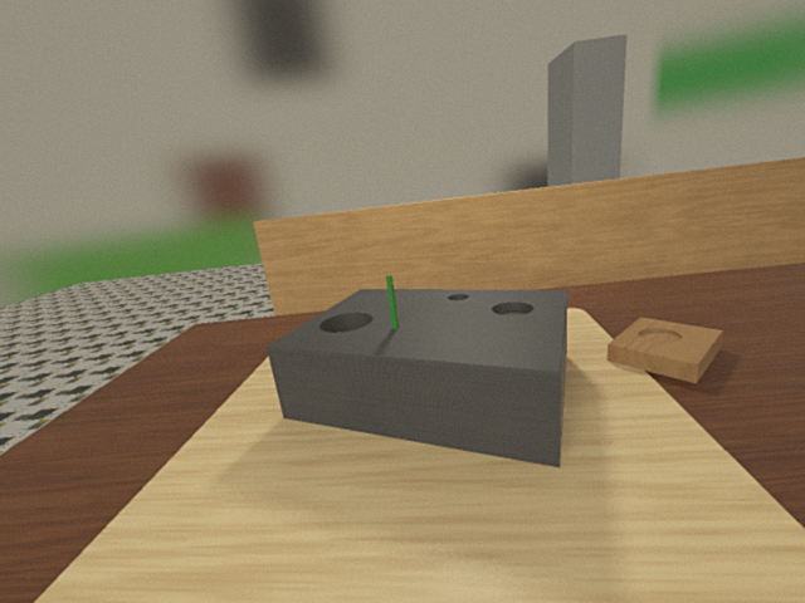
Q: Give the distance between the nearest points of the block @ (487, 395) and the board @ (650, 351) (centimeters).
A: 2.9
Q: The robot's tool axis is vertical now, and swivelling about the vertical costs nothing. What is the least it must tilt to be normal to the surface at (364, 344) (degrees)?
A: 0
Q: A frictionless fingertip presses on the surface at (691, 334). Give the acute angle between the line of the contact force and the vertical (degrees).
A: 0
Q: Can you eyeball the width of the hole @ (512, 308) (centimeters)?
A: 2.9
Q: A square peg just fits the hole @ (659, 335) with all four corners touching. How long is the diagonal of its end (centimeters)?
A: 2.9
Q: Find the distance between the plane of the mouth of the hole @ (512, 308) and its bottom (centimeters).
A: 0.7
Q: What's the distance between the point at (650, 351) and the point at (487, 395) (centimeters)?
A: 15.5
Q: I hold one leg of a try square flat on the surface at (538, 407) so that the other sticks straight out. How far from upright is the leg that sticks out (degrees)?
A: 90
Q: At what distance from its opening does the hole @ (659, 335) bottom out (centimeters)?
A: 0.3
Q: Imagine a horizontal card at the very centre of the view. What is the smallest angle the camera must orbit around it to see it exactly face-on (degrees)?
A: 72
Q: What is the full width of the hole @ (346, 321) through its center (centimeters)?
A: 4.1
